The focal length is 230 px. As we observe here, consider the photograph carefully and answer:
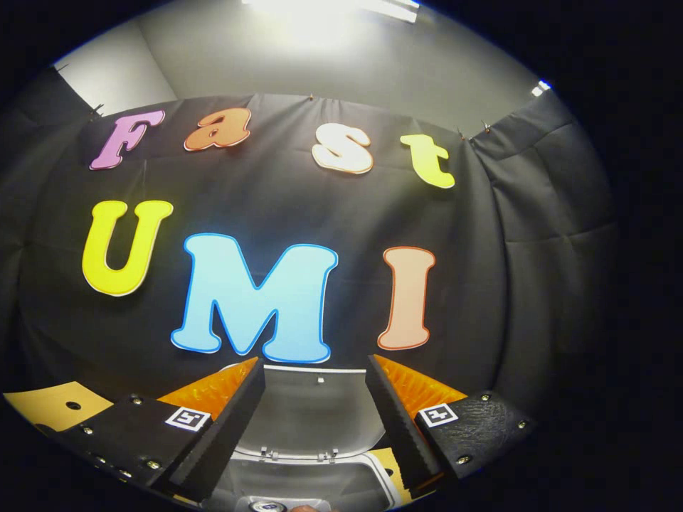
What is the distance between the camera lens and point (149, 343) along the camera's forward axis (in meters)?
0.354

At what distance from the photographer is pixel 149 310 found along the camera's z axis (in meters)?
0.377

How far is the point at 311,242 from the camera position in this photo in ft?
1.716

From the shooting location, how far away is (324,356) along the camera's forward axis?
0.452 meters

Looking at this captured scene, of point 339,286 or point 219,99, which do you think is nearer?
point 339,286

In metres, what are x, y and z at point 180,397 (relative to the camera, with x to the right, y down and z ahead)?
(-0.076, 0.079, 0.068)

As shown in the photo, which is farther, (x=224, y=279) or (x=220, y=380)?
(x=224, y=279)

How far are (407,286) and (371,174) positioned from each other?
371mm

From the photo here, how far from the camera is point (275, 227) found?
0.513m

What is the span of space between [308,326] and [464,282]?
45.2 cm

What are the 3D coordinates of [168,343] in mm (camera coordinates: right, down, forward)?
(-389, 230, 372)

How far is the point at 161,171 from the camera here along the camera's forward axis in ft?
1.524

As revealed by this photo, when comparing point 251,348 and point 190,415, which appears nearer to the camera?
point 190,415

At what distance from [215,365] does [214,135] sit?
741 mm

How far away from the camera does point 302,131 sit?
62.6 cm

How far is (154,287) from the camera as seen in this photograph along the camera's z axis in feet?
1.299

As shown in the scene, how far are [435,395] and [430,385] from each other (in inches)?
0.47
